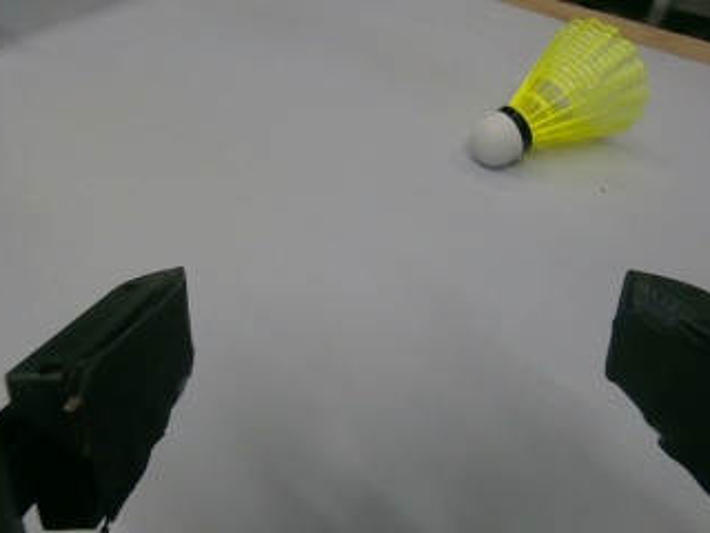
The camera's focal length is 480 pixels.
How far does the shuttlecock located at (566, 96) lie from the point of view of this shot, in centimetres?
24.0
how far away is the point at (360, 416) from the camera in this shot
I need it in centimetres.
16.7
How far does the camera sit from the point at (611, 207), in centimetres?
23.8
Tell me which of the point at (65, 65) and the point at (373, 385) is more distant from the lens.
point at (65, 65)
Less than 10 cm from the camera: is that where the point at (478, 200) is?
no
distance camera the point at (682, 436)
I need it in centimetres.
7.5
